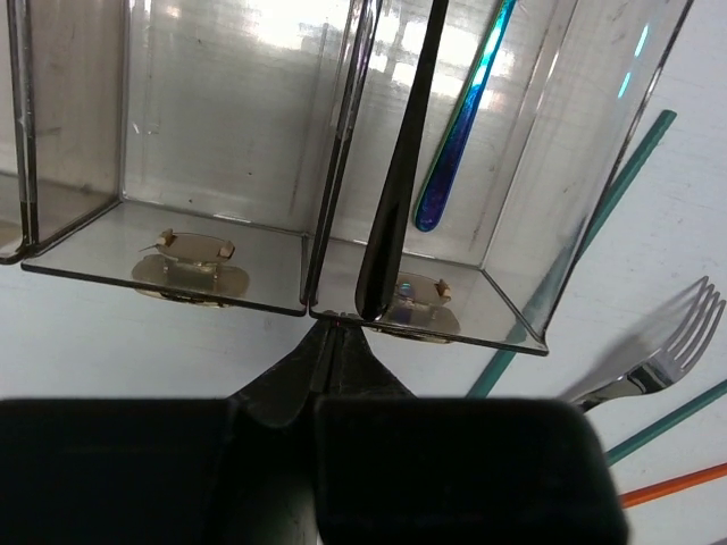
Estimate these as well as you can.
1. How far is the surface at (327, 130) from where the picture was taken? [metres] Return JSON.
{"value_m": 0.175}
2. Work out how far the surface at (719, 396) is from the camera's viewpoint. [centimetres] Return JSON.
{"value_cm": 24.3}
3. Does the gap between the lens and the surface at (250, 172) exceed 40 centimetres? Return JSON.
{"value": false}
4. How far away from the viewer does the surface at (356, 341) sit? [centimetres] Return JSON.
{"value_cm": 11.7}
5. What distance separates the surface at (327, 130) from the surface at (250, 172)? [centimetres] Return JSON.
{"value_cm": 3.5}
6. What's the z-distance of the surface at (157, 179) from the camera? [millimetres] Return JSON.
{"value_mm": 179}
